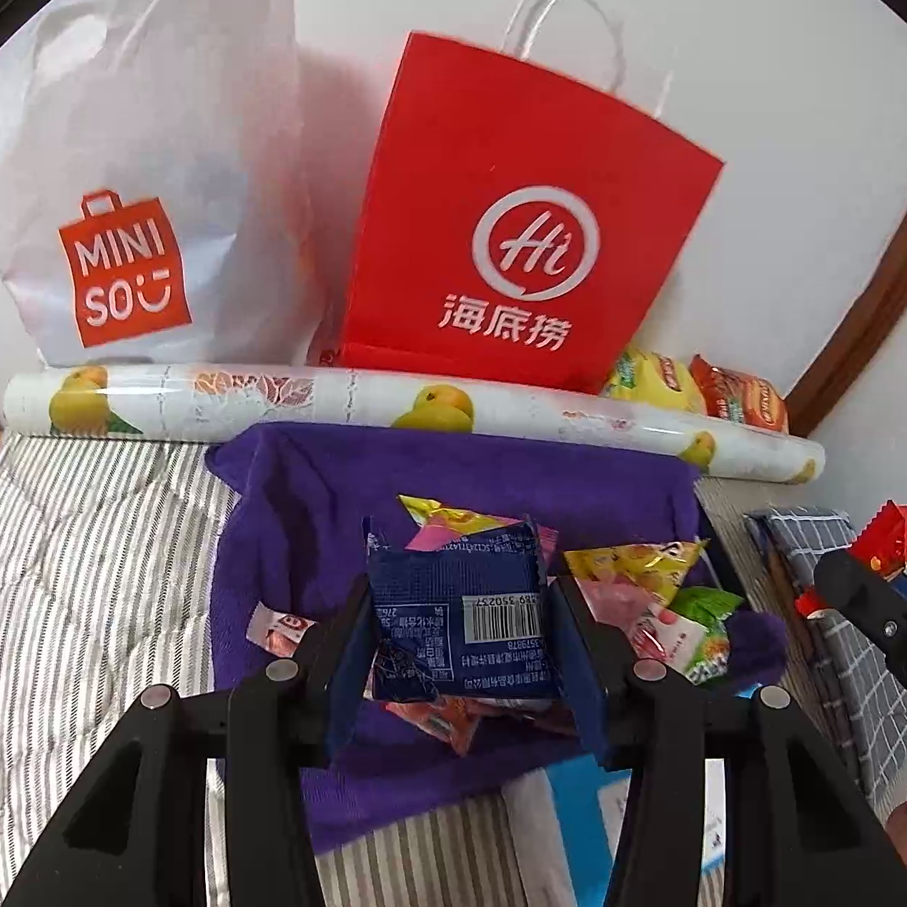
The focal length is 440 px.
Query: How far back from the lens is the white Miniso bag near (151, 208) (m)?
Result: 0.158 m
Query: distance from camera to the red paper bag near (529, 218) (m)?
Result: 0.239 m
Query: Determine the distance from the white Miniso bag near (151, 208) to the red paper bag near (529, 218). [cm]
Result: 22.4 cm
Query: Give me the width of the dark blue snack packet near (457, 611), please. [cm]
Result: 4.1 cm
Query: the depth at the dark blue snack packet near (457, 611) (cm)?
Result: 10.4 cm
